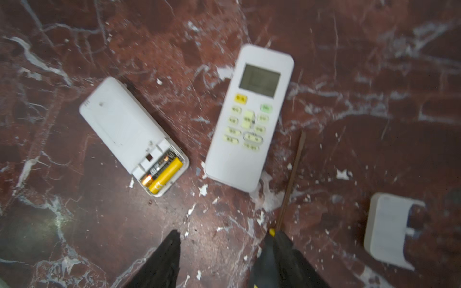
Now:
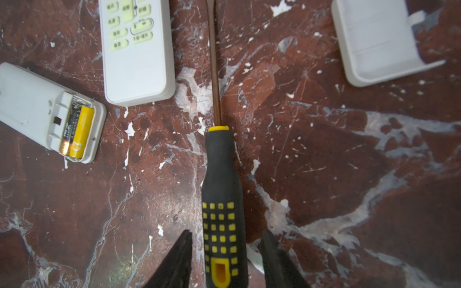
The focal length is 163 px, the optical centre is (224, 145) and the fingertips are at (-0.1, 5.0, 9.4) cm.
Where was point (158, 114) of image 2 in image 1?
[231, 191]
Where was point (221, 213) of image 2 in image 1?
out of view
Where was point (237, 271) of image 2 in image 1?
out of view
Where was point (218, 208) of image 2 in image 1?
out of view
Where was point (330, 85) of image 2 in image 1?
[351, 239]
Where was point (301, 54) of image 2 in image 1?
[343, 211]
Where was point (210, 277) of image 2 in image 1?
out of view
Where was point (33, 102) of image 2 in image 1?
[134, 133]
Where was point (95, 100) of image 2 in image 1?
[183, 152]
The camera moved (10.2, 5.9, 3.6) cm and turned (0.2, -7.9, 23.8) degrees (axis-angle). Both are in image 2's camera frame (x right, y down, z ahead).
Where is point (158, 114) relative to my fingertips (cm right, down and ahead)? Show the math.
Same point in image 1: (231, 191)
Lens distortion: small
Without the rotation = (231, 191) rotated by (-0.2, 7.9, -23.8) degrees = (272, 181)
Parallax in x = 272 - 158 = 114 px
Pixels from centre = 272 - 224 = 48 px
Depth = (focal length * move right - pixels from centre * move ahead) / parallax = (163 * 10.2 - 48 * 3.6) / 114 = (1662.6 - 172.8) / 114 = 1489.8 / 114 = 13.1 cm
Right of the camera = (x - centre x) * depth / focal length = (158 - 224) * 13.1 / 163 = -5.3 cm
Down from the camera = (y - centre y) * depth / focal length = (114 - 145) * 13.1 / 163 = -2.5 cm
Offset = (right, down, depth) - fingertips = (-5.3, -2.5, 13.1) - (-0.1, 5.0, 9.4) = (-5.2, -7.5, 3.7) cm
Between the fingers? no
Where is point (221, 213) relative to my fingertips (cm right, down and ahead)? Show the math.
Same point in image 1: out of view, so can't triangulate
Depth ~ 9.2 cm
Right of the camera ~ -0.2 cm
Down from the camera ~ 3.6 cm
Offset = (right, down, depth) - fingertips = (-0.2, 3.6, 9.2) - (-0.1, 5.0, 9.4) = (-0.1, -1.4, -0.2) cm
Between the fingers? maybe
